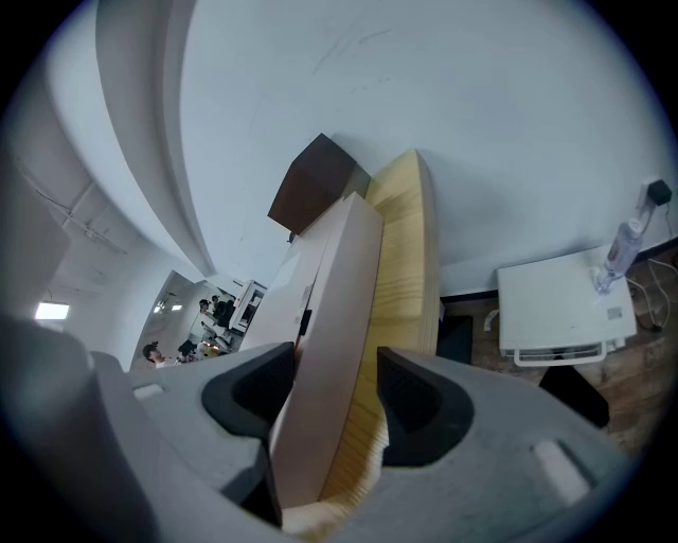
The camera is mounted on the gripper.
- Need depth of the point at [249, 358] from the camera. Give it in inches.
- 2.4 in
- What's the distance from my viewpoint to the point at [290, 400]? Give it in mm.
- 82 mm
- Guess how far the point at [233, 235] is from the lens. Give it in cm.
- 86.7 cm
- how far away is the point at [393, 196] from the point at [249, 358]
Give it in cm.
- 24.8 cm
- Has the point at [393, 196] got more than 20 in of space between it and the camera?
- nope
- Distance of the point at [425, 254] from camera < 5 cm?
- nope
